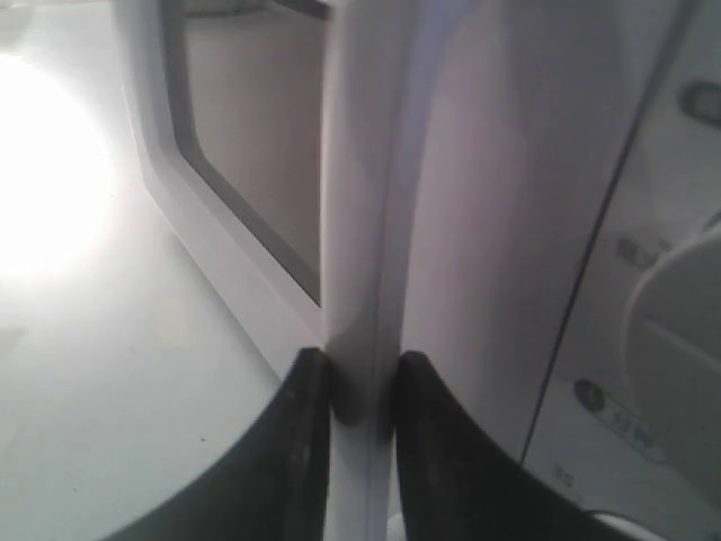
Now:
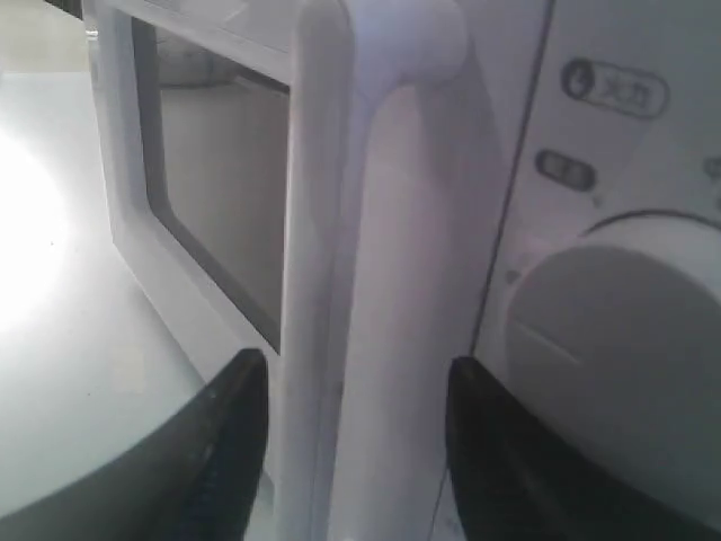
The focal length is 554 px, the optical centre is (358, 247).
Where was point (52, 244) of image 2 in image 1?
[87, 187]
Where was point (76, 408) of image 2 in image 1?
[115, 363]
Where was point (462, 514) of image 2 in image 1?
on the gripper
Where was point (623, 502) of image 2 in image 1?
on the gripper
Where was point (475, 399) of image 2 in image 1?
on the gripper
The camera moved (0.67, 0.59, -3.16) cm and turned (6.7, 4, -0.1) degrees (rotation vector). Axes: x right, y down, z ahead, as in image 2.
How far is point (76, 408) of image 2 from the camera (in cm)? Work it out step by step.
Same point in image 1: (115, 363)
Lens distortion: small
Corrected for the turn = (115, 363) rotated by (-6.7, -4, 0.1) degrees = (58, 438)
Disparity in y = 438 − 408 = 30 px
Pixels from centre = 438 − 247 = 191 px
Depth = (focal length × move down − pixels from centre × move ahead) / disparity = (554 × 0.59 − 191 × (-3.16)) / 30 = (326.86 − (-603.56)) / 30 = 930.42 / 30 = 31.0 cm
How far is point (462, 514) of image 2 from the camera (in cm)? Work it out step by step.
Same point in image 1: it moves with the camera, so can't triangulate
Estimated depth ≈ 10.2 cm
